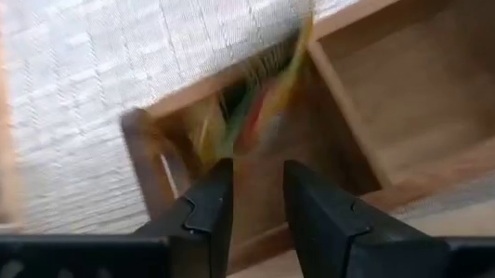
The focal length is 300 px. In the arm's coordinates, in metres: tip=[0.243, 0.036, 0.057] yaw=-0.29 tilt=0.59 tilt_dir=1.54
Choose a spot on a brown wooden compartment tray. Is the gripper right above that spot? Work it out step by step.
Brown wooden compartment tray: at (405, 120)
Going straight down, the gripper lands at: (271, 179)
Offset right in the image ≈ 0.070 m
Offset up in the image ≈ 0.029 m
Image right, in the arm's axes = (cos(yaw), sin(yaw)) = (cos(-0.29), sin(-0.29)) = (0.958, -0.286)
Image up, in the arm's axes = (-sin(yaw), cos(yaw)) = (0.286, 0.958)
Move = offset right × image right + offset up × image up = 0.070 × (0.958, -0.286) + 0.029 × (0.286, 0.958) = (0.075, 0.008) m
Goal = tip + move = (0.243, 0.036) + (0.075, 0.008) = (0.318, 0.044) m
Length of the move = √(0.075² + 0.008²) = 0.075 m
Lined up (within 0.02 m)? 0.075 ≥ 0.02, so no
